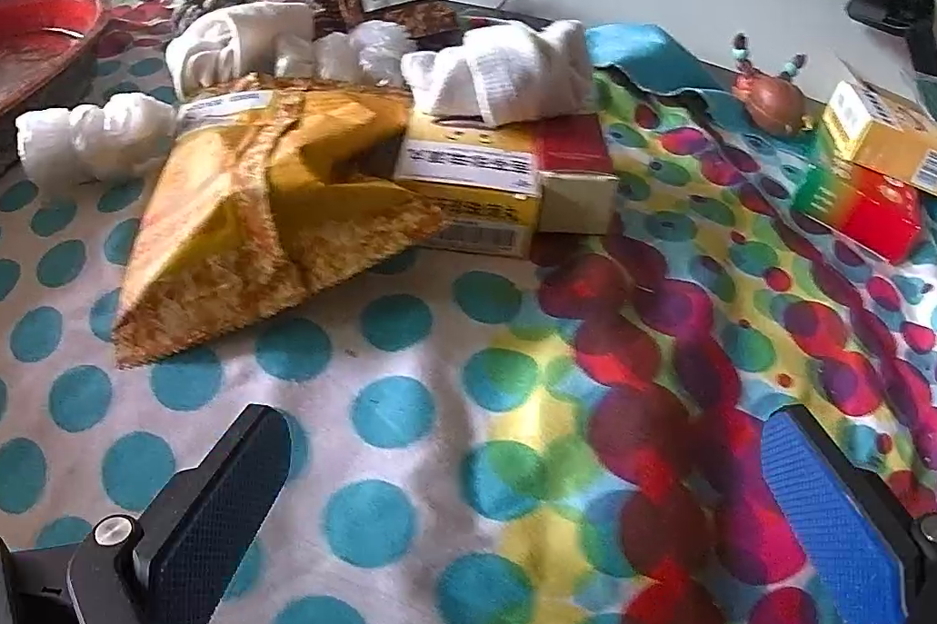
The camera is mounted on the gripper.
Operator: Of the two, the yellow box and the gold fabric pouch, which one is farther back?
Robot: the yellow box
Operator: So how long's the folded white sock?
Robot: 7.2 cm
Operator: Give me the depth of the folded white sock.
Robot: 20.0 cm
